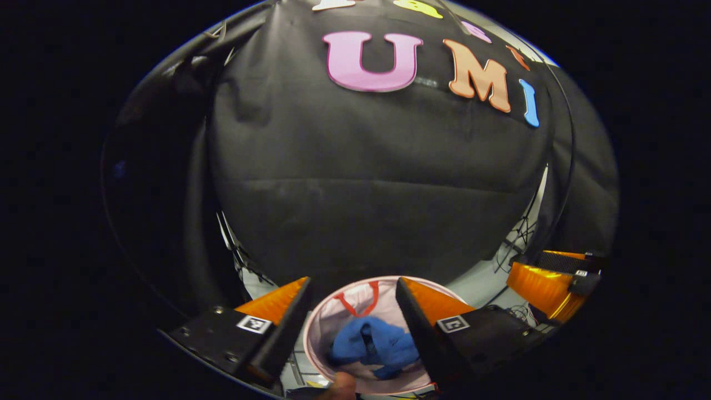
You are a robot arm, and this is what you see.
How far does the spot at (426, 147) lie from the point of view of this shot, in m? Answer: ~0.460 m
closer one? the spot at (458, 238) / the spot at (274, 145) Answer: the spot at (274, 145)
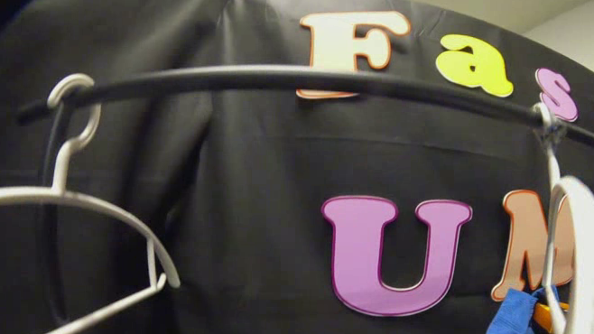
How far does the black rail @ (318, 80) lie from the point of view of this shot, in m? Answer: ~0.160 m
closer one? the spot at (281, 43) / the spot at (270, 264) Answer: the spot at (270, 264)
